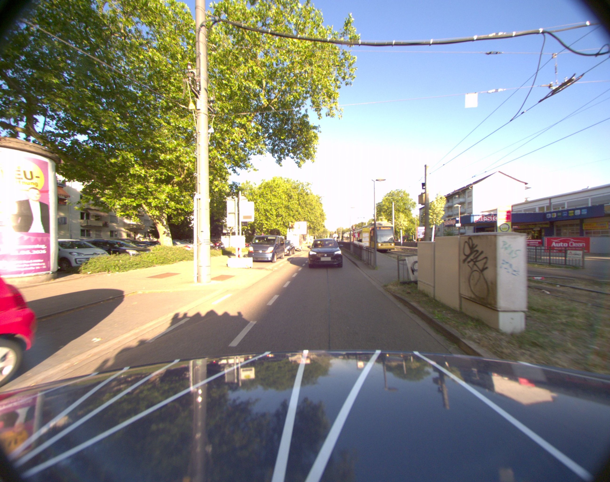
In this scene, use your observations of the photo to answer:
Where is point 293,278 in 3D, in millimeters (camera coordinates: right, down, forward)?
(-546, 1535, 9524)

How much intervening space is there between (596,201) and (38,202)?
179 ft

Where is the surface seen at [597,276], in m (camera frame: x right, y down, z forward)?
(11.65, 1.30, 8.55)

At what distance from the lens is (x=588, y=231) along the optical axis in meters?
35.9

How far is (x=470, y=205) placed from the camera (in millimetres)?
56164

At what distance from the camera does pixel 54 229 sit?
22.5ft

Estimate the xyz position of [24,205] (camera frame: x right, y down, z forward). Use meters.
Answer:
(-7.98, -1.07, 6.06)

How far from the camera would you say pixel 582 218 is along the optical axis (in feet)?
105

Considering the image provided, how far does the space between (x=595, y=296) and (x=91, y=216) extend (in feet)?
177

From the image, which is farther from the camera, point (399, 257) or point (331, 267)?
point (399, 257)

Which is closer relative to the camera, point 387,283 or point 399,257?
point 387,283

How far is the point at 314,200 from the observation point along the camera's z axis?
47.1 metres

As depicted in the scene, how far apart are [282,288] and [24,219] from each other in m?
7.64

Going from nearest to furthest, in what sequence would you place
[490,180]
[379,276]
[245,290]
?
[245,290] → [379,276] → [490,180]

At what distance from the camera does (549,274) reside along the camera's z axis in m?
8.87

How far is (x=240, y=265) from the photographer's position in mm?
11492

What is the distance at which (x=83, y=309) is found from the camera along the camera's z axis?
4921mm

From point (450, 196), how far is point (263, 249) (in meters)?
69.8

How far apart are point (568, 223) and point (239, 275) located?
51.2 m

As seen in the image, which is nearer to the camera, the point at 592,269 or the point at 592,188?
the point at 592,269

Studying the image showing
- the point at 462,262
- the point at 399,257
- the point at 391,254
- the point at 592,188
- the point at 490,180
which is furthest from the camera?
the point at 490,180

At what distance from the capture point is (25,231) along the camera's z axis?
6.08 meters

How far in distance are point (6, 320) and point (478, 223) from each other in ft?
188
